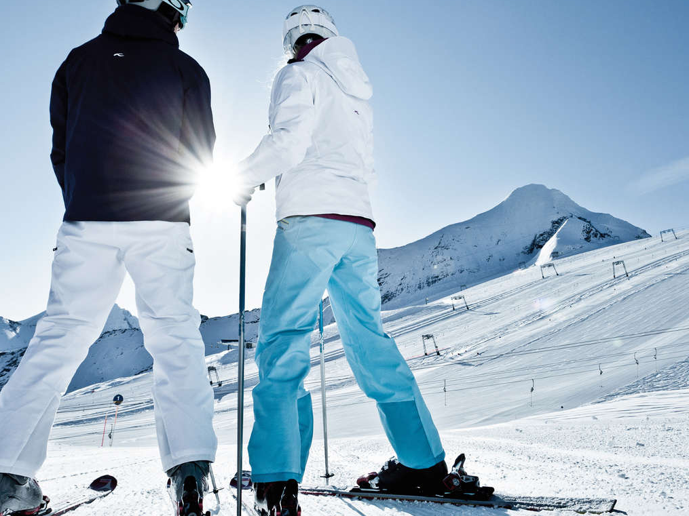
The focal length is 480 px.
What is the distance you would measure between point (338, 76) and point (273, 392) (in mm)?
1488

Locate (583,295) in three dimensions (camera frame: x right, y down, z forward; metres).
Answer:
(12.73, 2.00, 26.13)

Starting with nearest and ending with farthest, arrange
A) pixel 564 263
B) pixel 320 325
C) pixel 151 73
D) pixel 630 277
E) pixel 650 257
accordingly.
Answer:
pixel 151 73, pixel 320 325, pixel 630 277, pixel 650 257, pixel 564 263

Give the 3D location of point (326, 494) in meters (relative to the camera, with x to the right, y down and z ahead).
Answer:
(-0.09, 1.08, 2.22)

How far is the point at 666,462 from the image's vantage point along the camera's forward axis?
260 centimetres

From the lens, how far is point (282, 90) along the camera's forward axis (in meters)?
2.10

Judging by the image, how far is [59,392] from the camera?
5.70 feet

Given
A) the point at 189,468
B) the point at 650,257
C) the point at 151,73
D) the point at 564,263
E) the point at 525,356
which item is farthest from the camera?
the point at 564,263

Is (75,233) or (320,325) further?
(320,325)

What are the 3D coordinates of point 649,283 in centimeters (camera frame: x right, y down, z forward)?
(1467, 122, 2367)

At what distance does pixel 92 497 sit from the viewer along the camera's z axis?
2.24 meters

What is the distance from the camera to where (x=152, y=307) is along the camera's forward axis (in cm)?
180

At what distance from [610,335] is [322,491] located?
59.3 ft

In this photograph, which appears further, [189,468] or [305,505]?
[305,505]

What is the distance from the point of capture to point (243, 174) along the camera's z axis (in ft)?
6.55

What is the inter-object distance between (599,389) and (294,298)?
1141cm

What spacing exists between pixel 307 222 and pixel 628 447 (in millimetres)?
2718

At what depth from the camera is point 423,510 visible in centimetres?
192

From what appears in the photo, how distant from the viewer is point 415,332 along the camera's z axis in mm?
31035

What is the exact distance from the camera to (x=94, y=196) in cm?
181

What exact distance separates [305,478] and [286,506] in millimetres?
1552

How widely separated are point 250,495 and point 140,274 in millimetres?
1104
